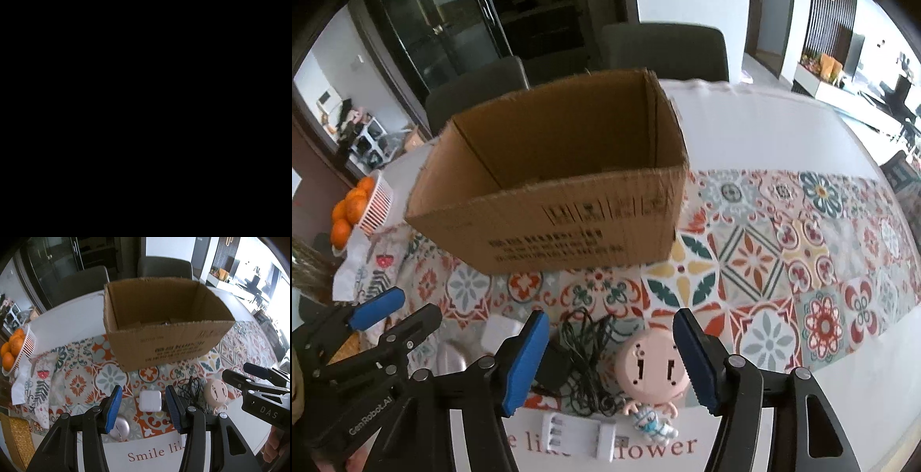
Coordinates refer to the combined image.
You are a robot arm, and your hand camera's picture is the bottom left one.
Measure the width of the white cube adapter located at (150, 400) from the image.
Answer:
Roughly 1.8 inches
